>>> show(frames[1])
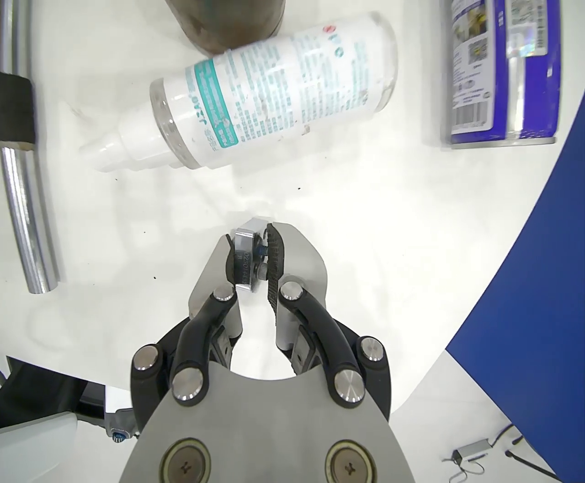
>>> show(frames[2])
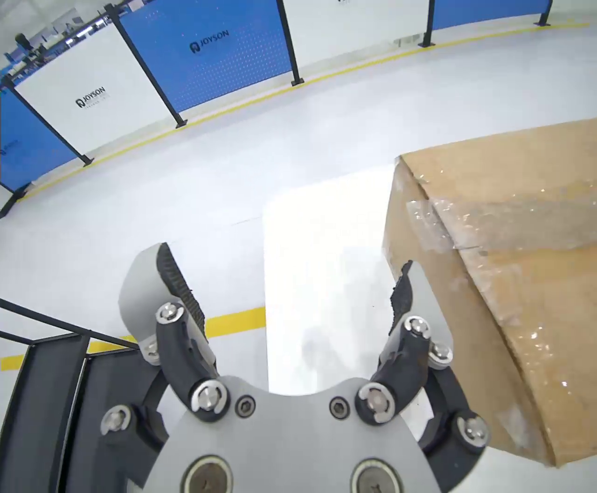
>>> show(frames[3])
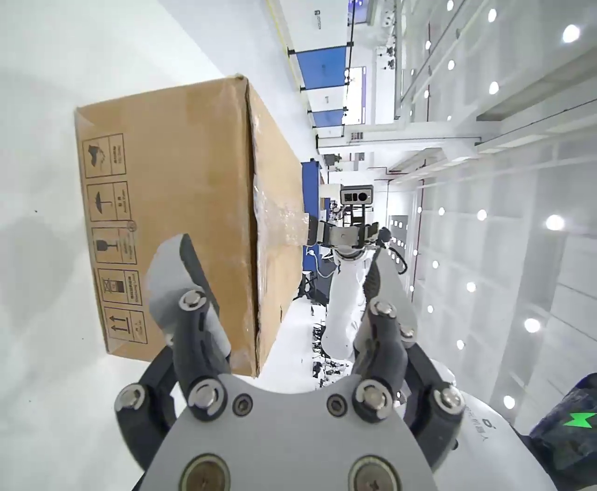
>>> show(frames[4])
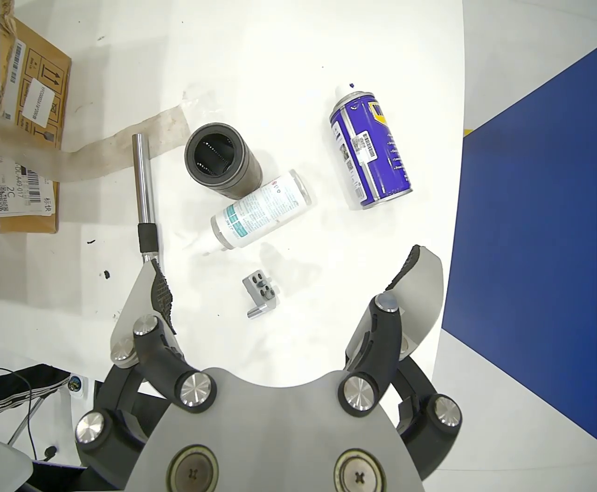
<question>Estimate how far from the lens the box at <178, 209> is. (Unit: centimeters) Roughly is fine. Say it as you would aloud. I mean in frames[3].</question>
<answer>Eighteen centimetres.</answer>
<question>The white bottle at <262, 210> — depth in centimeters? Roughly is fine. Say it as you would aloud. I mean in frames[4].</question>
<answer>Twenty centimetres.</answer>
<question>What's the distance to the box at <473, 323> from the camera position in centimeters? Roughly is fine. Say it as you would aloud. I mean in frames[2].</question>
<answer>Fifteen centimetres.</answer>
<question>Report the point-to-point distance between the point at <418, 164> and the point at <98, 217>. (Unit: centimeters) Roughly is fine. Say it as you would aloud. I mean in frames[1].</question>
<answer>Twenty centimetres.</answer>
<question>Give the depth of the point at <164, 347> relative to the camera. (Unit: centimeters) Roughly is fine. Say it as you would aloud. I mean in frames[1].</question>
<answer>Seven centimetres.</answer>
